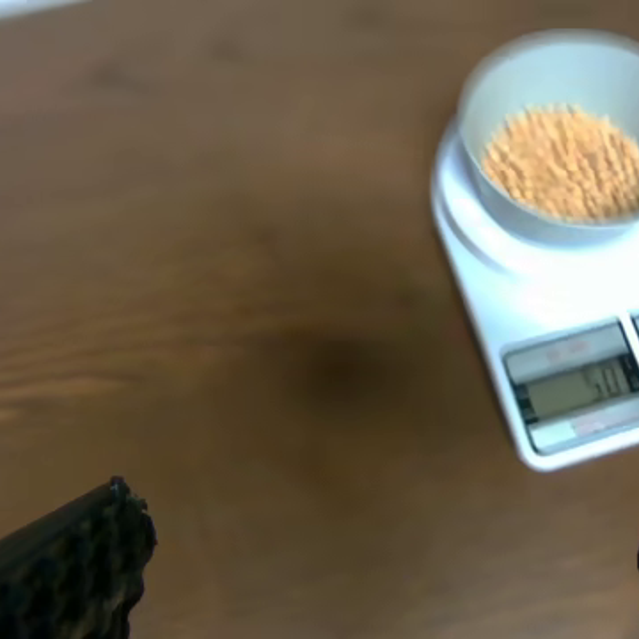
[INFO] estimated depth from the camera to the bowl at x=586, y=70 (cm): 31.9
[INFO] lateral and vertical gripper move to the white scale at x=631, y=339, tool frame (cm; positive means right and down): 12.2, 7.1
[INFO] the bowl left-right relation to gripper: right
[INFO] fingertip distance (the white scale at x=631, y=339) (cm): 24.3
